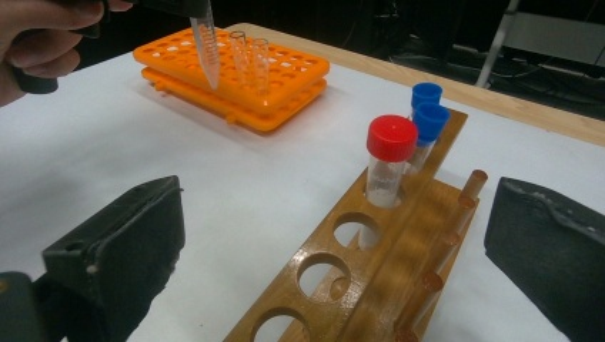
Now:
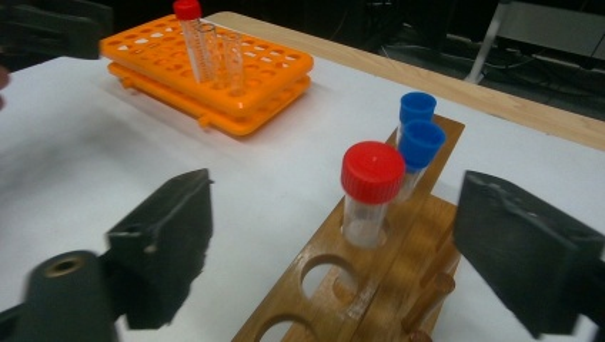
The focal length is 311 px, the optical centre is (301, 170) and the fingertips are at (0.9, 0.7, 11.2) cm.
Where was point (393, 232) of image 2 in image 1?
[405, 198]
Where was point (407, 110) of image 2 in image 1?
[417, 96]
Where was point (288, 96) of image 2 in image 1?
[307, 97]
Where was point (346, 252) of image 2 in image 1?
[368, 211]
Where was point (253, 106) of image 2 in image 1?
[276, 104]
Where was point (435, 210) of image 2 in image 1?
[443, 194]
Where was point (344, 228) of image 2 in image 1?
[366, 192]
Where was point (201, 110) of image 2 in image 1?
[228, 109]
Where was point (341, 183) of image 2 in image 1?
[367, 147]
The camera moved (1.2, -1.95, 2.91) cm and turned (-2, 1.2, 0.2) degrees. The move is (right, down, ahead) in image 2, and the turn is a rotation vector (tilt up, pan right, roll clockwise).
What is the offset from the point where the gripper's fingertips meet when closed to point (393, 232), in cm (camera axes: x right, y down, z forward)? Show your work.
Same point in image 1: (405, 198)
Lens distortion: small
With the camera's turn undone = (405, 198) rotated by (2, -1.2, -0.2) degrees = (398, 187)
Parallax in y = 187 - 232 = -45 px
Pixels from centre = 187 - 170 = 17 px
Depth = (focal length · move down - pixels from centre · move ahead) / parallax = (311 · (-1.95) - 17 · 2.91) / (-45) = (-606.45 - 49.47) / (-45) = -655.92 / (-45) = 14.6 cm
Right of the camera = (x - centre x) · depth / focal length = (393 - 301) · 14.6 / 311 = 4.3 cm
Down from the camera = (y - centre y) · depth / focal length = (232 - 170) · 14.6 / 311 = 2.9 cm
Offset = (right, down, depth) - fingertips = (4.3, 2.9, 14.6) - (0.9, 0.7, 11.2) = (3.4, 2.2, 3.4) cm
Between the fingers? no
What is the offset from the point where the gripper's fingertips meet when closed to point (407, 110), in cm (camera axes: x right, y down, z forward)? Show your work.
Same point in image 1: (417, 96)
Lens distortion: small
With the camera's turn undone = (417, 96) rotated by (2, -1.2, -0.2) degrees = (410, 85)
Parallax in y = 85 - 110 = -25 px
Pixels from centre = 85 - 170 = -85 px
Depth = (focal length · move down - pixels from centre · move ahead) / parallax = (311 · (-1.95) - (-85) · 2.91) / (-25) = (-606.45 - (-247.35)) / (-25) = -359.1 / (-25) = 14.4 cm
Right of the camera = (x - centre x) · depth / focal length = (407 - 301) · 14.4 / 311 = 4.9 cm
Down from the camera = (y - centre y) · depth / focal length = (110 - 170) · 14.4 / 311 = -2.8 cm
Offset = (right, down, depth) - fingertips = (4.9, -2.8, 14.4) - (0.9, 0.7, 11.2) = (4.0, -3.5, 3.2) cm
Between the fingers? no
